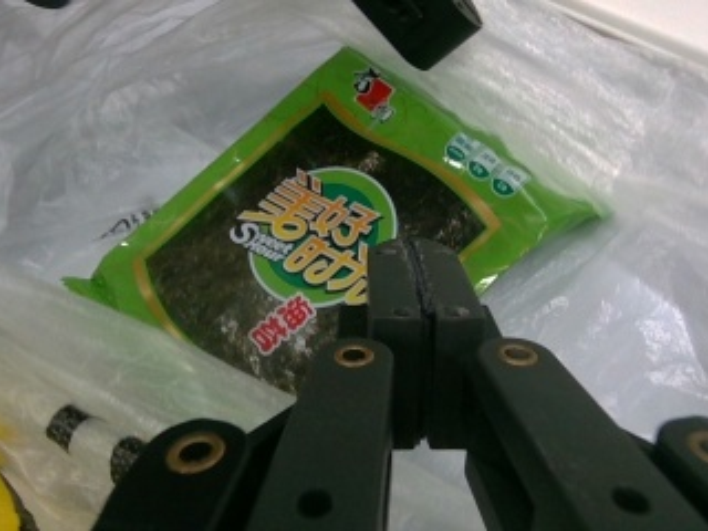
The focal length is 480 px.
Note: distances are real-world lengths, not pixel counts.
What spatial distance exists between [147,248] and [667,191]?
17.9 centimetres

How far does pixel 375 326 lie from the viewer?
78mm

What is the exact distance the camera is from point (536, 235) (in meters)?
0.137

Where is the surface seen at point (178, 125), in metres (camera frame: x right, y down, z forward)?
(-0.080, -0.064, 0.223)

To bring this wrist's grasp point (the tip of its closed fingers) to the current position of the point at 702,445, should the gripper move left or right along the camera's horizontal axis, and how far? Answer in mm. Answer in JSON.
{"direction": "right", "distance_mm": 26}

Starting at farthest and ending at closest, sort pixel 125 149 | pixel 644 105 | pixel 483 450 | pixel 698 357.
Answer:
pixel 125 149 → pixel 644 105 → pixel 698 357 → pixel 483 450

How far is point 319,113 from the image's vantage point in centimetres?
17.8

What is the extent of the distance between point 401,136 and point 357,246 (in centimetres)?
4.2

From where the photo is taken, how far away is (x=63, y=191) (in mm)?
227

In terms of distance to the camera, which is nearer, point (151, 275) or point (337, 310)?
point (337, 310)

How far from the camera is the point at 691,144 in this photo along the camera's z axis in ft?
0.519

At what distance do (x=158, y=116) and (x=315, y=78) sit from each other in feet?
0.286

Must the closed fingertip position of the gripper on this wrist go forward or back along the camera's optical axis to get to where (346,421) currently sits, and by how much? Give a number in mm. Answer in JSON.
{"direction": "back", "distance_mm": 53}

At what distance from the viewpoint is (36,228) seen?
8.74 inches

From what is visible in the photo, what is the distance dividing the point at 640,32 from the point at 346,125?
0.125 meters

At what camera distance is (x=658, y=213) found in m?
0.151

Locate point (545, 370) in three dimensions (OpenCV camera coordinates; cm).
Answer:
(2.8, 1.5, 6.8)

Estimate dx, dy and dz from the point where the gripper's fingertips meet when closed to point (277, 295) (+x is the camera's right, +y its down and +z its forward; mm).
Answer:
(-39, 3, 44)

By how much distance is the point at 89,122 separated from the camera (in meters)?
0.235

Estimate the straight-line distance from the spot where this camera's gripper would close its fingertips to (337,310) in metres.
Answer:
0.042

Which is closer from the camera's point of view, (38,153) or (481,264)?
(481,264)

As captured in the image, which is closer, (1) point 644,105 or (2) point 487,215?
(2) point 487,215

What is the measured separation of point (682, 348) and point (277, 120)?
0.504 ft

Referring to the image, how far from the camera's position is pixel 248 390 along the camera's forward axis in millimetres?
141

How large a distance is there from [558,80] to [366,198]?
0.301 ft

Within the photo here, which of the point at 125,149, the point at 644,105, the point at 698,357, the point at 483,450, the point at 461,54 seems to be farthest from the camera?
the point at 125,149

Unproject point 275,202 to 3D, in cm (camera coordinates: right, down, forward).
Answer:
(-2.7, -2.2, 17.1)
